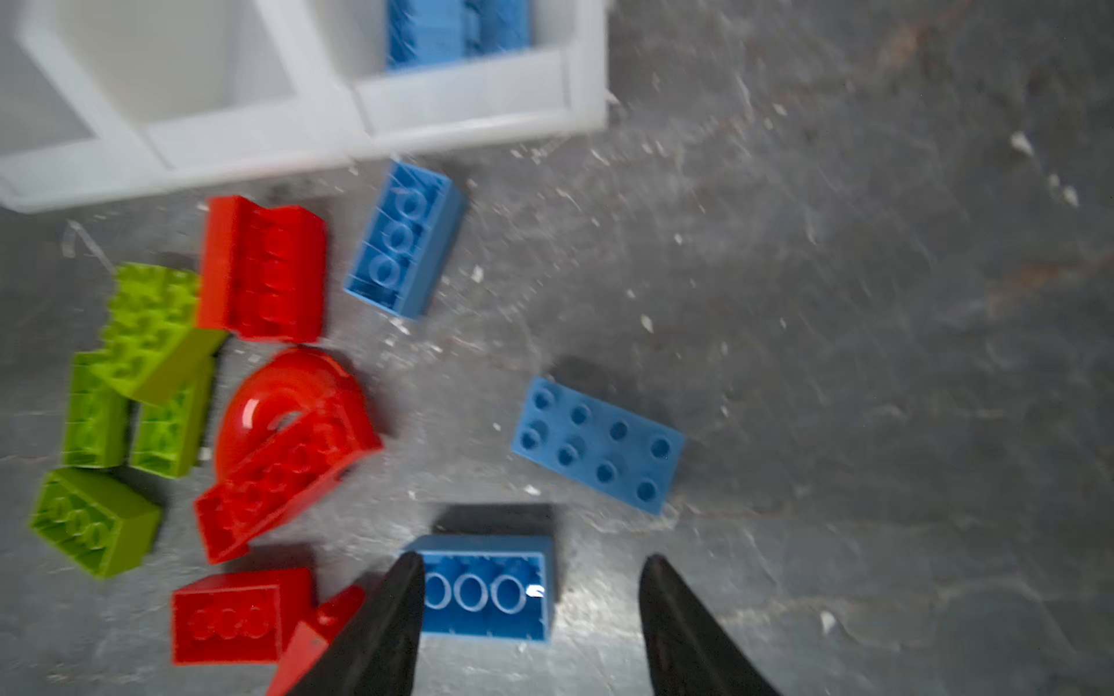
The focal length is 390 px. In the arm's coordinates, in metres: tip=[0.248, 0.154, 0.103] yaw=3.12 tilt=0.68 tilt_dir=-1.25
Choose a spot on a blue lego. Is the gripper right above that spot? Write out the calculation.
Blue lego: at (392, 279)
Where the gripper would land: (578, 499)
Error right in the image ≈ -0.081 m
Error up in the image ≈ 0.093 m
Image right, in the arm's axes = (cos(yaw), sin(yaw)) = (cos(3.12), sin(3.12)) = (-1.000, 0.022)
Image up, in the arm's axes = (-sin(yaw), cos(yaw)) = (-0.022, -1.000)
Move = error right · image right + error up · image up = -0.081 · (-1.000, 0.022) + 0.093 · (-0.022, -1.000) = (0.079, -0.095) m
Goal = tip + move = (0.248, 0.154) + (0.079, -0.095) = (0.327, 0.059) m
Length of the move = √(0.079² + (-0.095)²) = 0.124 m
Lined up (within 0.02 m)? 0.124 ≥ 0.02, so no
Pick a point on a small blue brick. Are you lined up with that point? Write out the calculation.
Small blue brick: at (612, 450)
Where the gripper would land: (578, 499)
Error right in the image ≈ 0.017 m
Error up in the image ≈ 0.021 m
Image right, in the arm's axes = (cos(yaw), sin(yaw)) = (cos(3.12), sin(3.12)) = (-1.000, 0.022)
Image up, in the arm's axes = (-sin(yaw), cos(yaw)) = (-0.022, -1.000)
Move = error right · image right + error up · image up = 0.017 · (-1.000, 0.022) + 0.021 · (-0.022, -1.000) = (-0.017, -0.021) m
Goal = tip + move = (0.248, 0.154) + (-0.017, -0.021) = (0.231, 0.133) m
Length of the move = √((-0.017)² + (-0.021)²) = 0.027 m
Lined up (within 0.02 m)? 0.027 ≥ 0.02, so no
